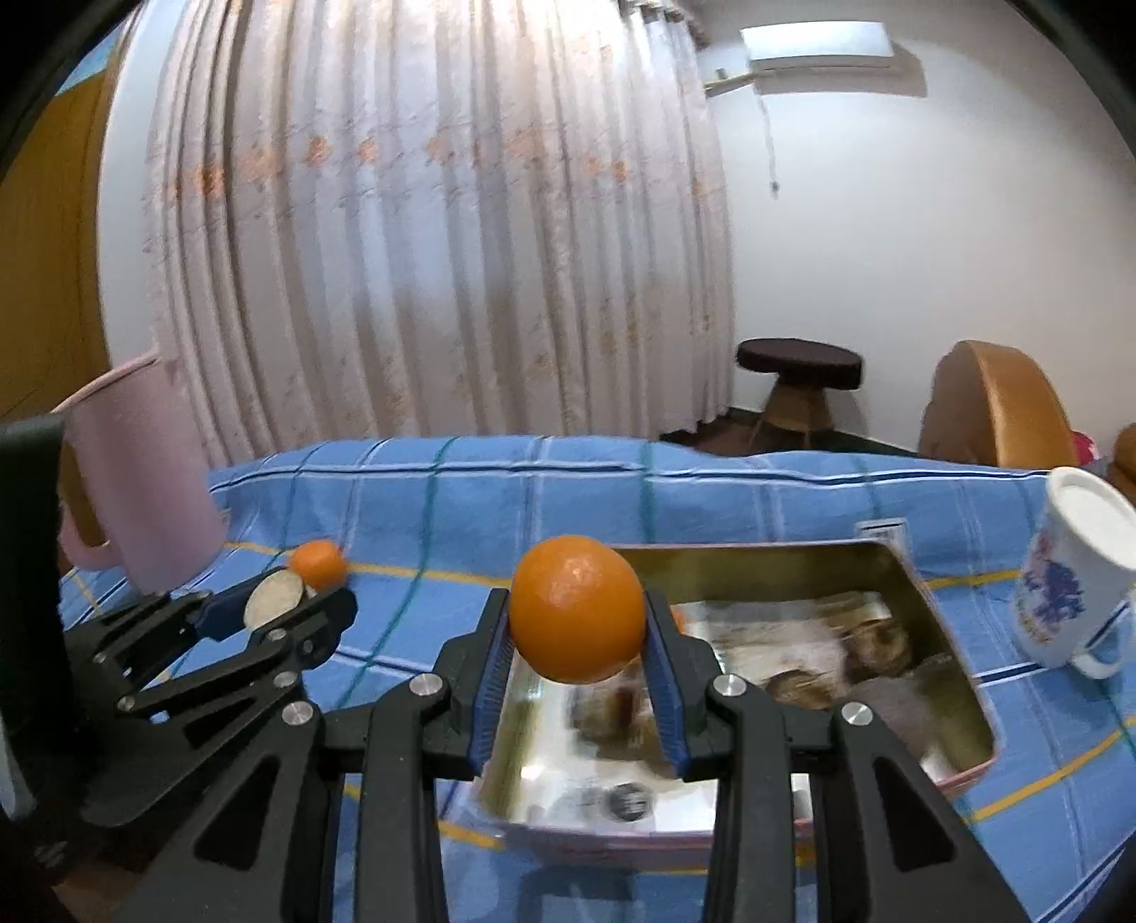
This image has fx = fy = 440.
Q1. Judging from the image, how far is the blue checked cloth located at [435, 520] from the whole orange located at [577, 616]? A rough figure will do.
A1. 23 centimeters

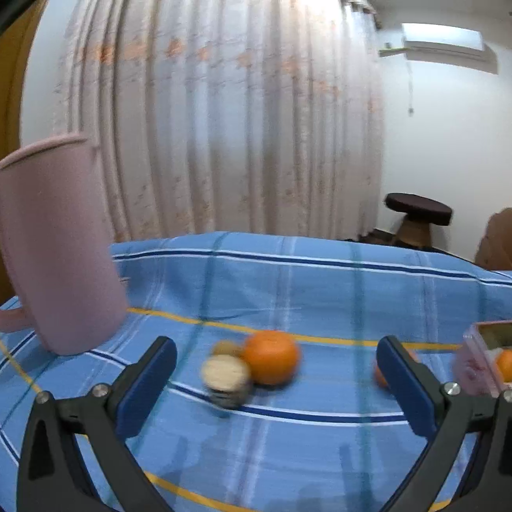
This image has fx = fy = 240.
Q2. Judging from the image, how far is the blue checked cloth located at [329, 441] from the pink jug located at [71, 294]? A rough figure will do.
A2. 26 centimeters

